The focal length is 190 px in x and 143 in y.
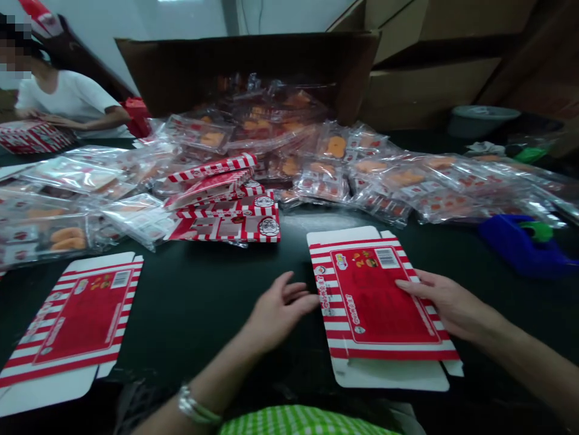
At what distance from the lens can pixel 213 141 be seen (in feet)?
1.813

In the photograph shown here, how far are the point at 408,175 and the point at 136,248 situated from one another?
28.52 inches

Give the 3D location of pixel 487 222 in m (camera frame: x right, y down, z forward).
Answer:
(0.422, 0.013, 0.459)

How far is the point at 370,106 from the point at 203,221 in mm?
1190

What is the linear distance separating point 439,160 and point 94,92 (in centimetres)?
149.5

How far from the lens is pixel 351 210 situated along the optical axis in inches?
21.69

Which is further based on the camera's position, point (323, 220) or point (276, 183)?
point (276, 183)

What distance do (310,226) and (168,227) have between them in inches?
13.42

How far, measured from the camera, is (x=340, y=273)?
32.0cm

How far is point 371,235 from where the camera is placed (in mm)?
358

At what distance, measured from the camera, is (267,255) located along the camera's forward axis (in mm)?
420

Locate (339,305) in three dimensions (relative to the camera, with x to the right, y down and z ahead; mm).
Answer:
(74, 175, 298)

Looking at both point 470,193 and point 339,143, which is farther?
point 339,143

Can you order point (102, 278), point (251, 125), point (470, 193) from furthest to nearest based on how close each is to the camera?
point (251, 125) → point (470, 193) → point (102, 278)

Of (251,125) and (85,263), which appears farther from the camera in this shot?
(251,125)

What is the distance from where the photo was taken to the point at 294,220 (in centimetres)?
48.5

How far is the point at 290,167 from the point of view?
0.578 m

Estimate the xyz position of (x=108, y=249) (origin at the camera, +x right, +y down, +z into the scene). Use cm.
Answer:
(-40.7, 9.5, 38.6)

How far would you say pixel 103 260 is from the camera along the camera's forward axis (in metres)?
0.370

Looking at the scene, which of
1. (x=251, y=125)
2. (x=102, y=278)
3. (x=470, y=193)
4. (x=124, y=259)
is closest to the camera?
(x=102, y=278)

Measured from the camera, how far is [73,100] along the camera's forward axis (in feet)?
2.674

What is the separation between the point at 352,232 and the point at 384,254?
7.0cm

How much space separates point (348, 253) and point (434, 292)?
0.121 meters
